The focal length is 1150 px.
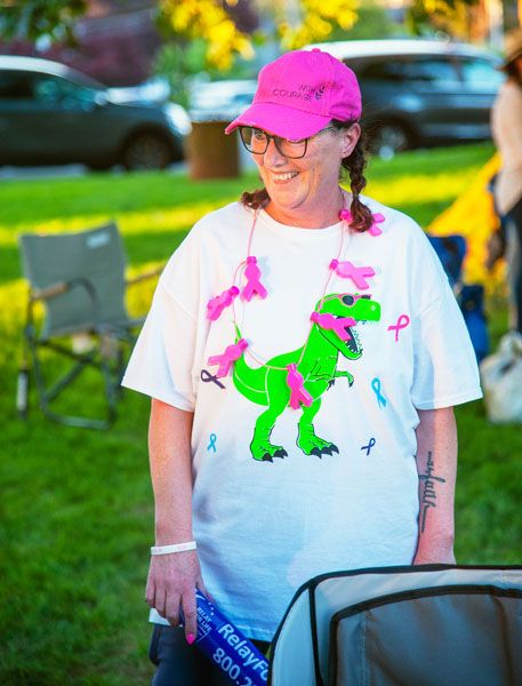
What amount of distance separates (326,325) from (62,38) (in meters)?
4.06

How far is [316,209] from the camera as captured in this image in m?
2.35

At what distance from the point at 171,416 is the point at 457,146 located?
694 inches

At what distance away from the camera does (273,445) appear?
231cm

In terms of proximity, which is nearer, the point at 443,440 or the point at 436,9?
the point at 443,440

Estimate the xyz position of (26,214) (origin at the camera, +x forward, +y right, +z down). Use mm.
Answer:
(14383, -2940, -1613)

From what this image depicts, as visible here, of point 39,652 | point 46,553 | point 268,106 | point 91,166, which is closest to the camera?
point 268,106

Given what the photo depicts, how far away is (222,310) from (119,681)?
2.04 metres

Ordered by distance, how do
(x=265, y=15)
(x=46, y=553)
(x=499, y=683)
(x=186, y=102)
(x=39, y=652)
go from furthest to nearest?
(x=265, y=15) > (x=186, y=102) > (x=46, y=553) > (x=39, y=652) > (x=499, y=683)

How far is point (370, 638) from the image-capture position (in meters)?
1.99

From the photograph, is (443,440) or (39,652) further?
(39,652)

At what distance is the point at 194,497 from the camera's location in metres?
2.44

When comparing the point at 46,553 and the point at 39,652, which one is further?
the point at 46,553

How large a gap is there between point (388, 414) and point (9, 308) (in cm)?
744

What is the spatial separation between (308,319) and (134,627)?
7.75 ft

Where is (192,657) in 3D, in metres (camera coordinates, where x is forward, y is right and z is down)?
(2.39, -0.14, 0.66)

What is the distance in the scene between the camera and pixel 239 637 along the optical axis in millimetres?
2283

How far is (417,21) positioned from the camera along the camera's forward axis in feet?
17.5

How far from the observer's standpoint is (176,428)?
2.41 meters

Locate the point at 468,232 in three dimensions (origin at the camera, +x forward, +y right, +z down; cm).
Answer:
(986, 179, -95)

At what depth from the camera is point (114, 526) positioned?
5203mm

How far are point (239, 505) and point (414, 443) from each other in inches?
15.5

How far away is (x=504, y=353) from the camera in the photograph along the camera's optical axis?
259 inches
